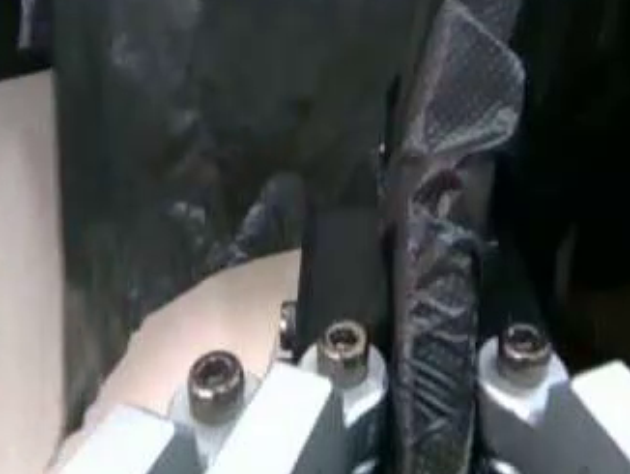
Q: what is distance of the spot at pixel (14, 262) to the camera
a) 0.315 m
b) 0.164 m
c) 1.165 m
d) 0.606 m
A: a) 0.315 m
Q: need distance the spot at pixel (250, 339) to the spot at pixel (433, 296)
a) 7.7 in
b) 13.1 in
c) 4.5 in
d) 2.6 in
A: b) 13.1 in
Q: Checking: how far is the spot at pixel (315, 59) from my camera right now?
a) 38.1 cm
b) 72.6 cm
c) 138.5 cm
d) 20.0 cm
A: a) 38.1 cm
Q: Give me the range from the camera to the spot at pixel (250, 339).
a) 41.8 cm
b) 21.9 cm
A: a) 41.8 cm
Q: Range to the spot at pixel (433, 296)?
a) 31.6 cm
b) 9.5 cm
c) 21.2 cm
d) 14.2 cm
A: b) 9.5 cm
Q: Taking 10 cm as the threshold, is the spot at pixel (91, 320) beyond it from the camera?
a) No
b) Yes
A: b) Yes
